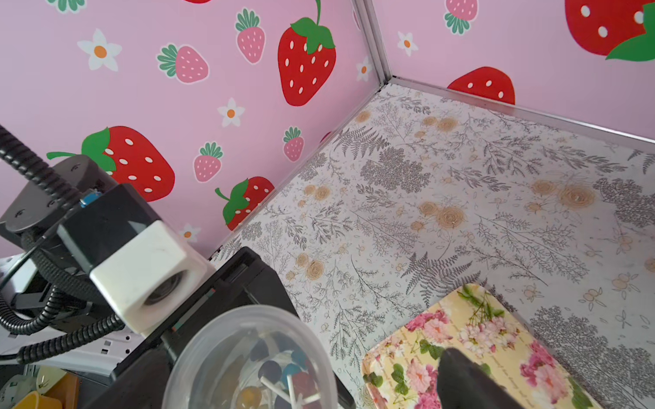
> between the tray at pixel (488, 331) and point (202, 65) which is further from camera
point (202, 65)
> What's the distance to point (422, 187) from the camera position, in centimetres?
60.0
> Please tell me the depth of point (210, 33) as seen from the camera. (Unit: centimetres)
57.2
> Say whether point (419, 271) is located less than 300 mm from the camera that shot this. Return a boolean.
false
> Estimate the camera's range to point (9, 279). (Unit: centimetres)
19.4
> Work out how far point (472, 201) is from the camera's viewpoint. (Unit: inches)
21.4
